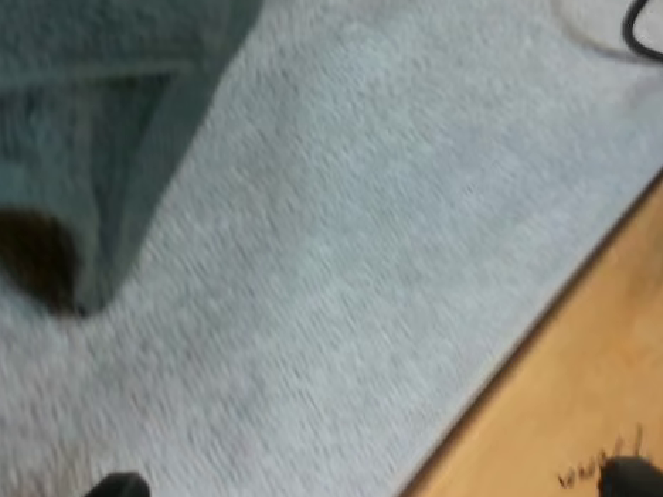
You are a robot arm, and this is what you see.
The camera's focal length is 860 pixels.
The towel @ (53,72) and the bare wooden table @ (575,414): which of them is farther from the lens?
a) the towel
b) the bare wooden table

b) the bare wooden table

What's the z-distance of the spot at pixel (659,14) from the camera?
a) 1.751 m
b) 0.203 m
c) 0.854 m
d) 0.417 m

d) 0.417 m

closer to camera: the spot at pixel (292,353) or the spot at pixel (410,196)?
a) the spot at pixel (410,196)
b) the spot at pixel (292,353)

b) the spot at pixel (292,353)

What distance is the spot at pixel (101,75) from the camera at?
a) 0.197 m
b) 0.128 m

a) 0.197 m

